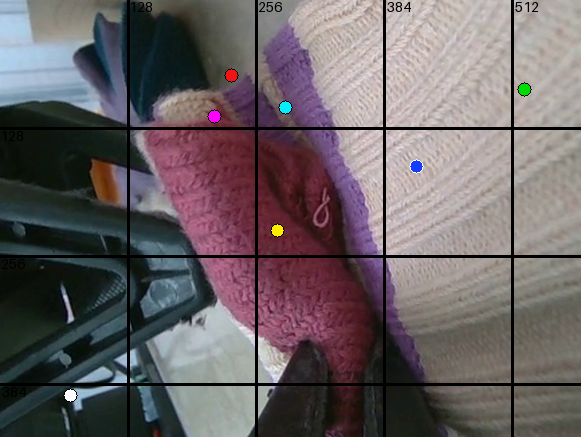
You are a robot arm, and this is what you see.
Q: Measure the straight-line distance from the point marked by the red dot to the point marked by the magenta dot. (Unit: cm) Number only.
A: 7.1
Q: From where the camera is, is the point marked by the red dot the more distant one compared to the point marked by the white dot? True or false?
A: False
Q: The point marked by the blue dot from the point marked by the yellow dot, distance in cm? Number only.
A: 2.5
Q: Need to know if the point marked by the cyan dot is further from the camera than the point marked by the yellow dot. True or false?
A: True
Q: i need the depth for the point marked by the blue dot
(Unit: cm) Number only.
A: 8.1
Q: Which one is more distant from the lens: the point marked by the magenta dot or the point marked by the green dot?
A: point marked by the magenta dot
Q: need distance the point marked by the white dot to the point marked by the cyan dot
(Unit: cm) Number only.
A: 46.6
